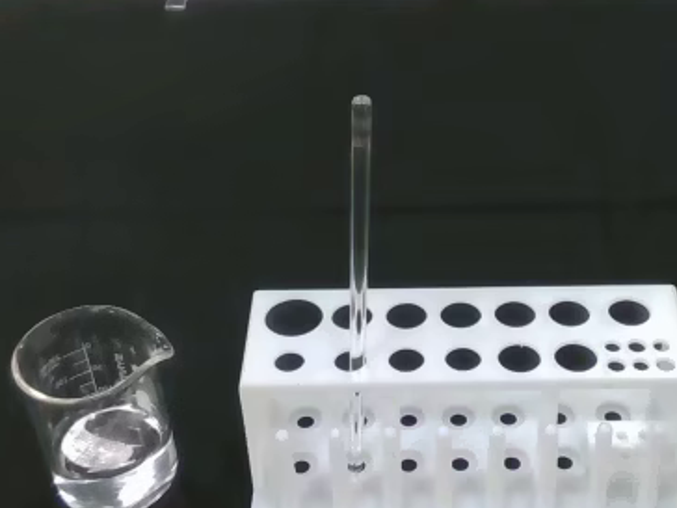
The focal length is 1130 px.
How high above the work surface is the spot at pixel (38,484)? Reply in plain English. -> It's 0.0 cm up.
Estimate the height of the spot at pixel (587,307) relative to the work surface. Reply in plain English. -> It's 8.8 cm up.
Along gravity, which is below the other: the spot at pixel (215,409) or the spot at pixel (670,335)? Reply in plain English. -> It's the spot at pixel (215,409).
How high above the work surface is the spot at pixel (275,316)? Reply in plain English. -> Its height is 8.2 cm.
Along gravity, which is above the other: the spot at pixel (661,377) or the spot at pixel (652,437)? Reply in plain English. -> The spot at pixel (661,377) is higher.
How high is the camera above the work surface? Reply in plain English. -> The camera is at 50.2 cm.
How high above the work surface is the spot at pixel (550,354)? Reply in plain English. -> It's 8.9 cm up.
